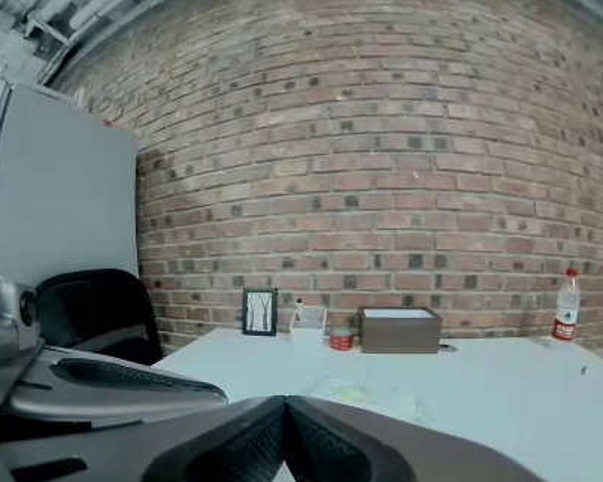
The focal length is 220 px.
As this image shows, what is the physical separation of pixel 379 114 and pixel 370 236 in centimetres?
37.6

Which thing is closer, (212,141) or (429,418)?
(429,418)

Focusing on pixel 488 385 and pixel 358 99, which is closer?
pixel 488 385

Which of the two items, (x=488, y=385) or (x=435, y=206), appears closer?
(x=488, y=385)

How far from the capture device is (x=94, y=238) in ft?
1.865

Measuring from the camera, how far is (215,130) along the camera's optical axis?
2.477 feet

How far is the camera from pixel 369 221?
646 millimetres

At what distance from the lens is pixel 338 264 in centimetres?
65.8

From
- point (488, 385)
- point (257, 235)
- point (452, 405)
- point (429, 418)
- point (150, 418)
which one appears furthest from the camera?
point (257, 235)

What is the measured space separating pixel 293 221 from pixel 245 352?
1.321 feet

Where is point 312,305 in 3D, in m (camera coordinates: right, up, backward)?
(0.035, -0.194, -0.666)

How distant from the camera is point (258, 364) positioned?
464mm

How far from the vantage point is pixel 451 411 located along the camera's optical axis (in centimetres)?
26.5

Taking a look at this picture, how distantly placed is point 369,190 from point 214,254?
532 mm

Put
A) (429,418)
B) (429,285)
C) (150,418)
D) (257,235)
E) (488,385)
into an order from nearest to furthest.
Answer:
(150,418) < (429,418) < (488,385) < (429,285) < (257,235)

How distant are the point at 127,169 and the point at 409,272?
3.314 ft

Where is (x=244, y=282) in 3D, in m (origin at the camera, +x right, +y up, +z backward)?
(-0.188, -0.133, -0.712)

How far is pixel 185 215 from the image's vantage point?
76.6 cm

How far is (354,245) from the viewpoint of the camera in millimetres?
651

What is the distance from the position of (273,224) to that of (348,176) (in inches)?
10.34

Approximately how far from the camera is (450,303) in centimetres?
58.7

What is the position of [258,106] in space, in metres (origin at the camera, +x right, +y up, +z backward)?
(-0.136, 0.455, -0.727)

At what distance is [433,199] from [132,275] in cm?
96.5
